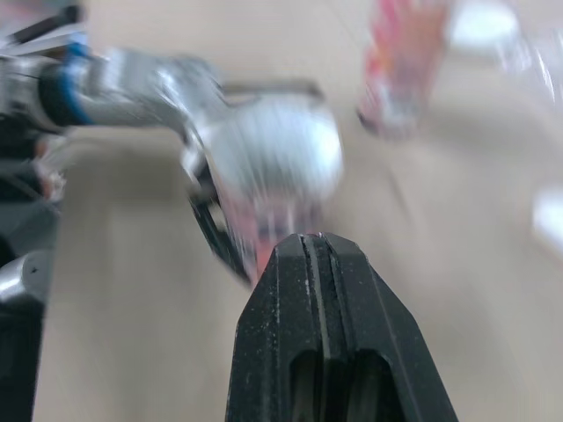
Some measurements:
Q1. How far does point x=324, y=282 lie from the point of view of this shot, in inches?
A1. 2.7 in

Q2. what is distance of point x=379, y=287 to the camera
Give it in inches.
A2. 2.7 in

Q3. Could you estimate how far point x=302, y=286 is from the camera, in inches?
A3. 2.6 in

